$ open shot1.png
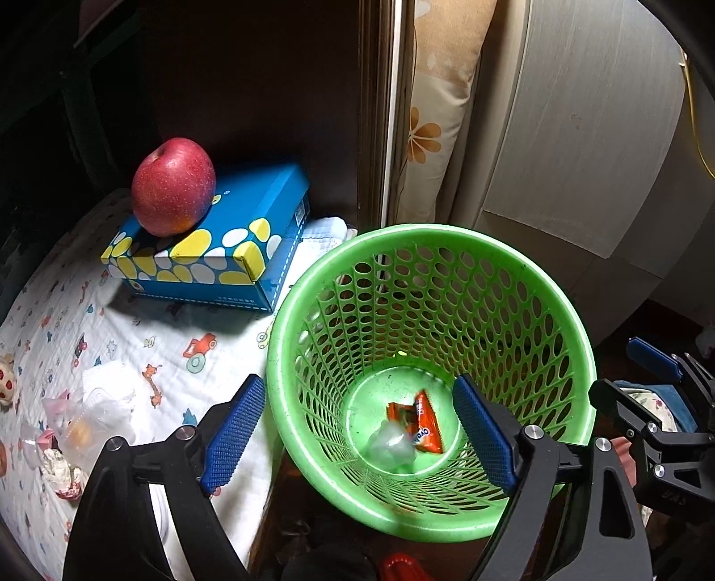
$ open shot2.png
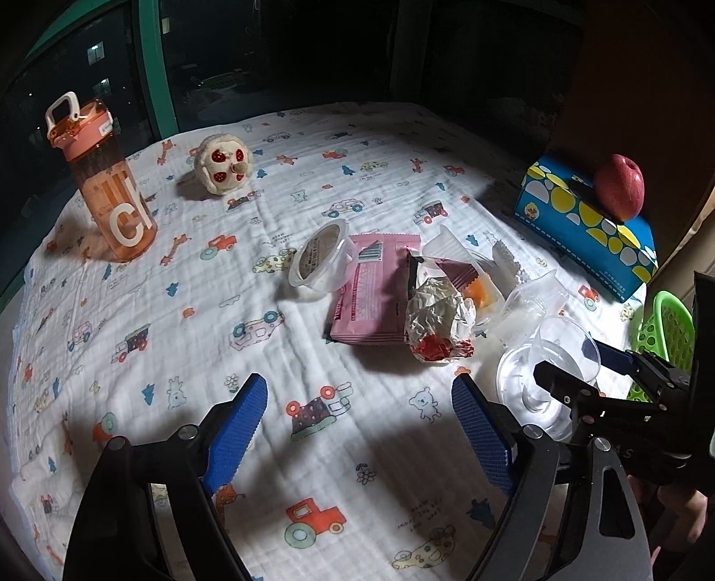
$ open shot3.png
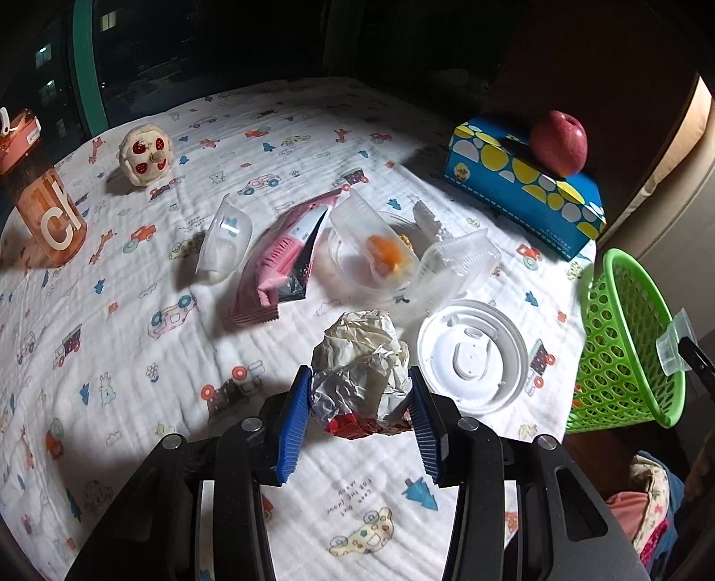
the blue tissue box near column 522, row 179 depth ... 260 millimeters
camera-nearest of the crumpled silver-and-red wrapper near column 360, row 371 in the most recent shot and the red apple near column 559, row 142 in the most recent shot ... the crumpled silver-and-red wrapper
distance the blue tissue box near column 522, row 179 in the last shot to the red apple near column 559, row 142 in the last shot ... 70 millimeters
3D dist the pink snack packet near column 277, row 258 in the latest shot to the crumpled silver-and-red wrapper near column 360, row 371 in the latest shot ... 120 millimeters
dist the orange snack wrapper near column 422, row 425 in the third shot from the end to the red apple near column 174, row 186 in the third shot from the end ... 410 millimeters
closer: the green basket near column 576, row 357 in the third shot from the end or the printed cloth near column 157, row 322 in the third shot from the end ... the green basket
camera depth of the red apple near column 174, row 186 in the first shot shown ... 171 millimeters
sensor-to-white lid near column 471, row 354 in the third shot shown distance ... 209 millimeters
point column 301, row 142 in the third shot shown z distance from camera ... 348 millimeters
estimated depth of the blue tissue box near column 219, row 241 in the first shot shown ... 199 millimeters
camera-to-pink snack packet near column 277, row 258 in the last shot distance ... 191 millimeters
